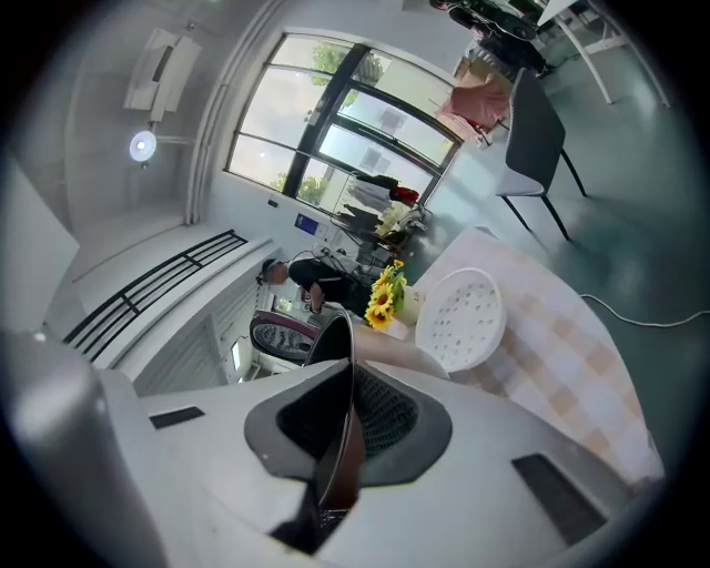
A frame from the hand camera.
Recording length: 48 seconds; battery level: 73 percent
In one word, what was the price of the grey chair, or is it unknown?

Unknown

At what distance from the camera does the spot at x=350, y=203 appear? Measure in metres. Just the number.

2.95

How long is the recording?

48 seconds

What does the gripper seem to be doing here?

It seems to be gripping or handling a thin-rimmed, dark object beside a table.

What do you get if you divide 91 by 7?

It's 13

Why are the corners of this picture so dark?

It looks like a round fisheye view, so the edges fade to black.

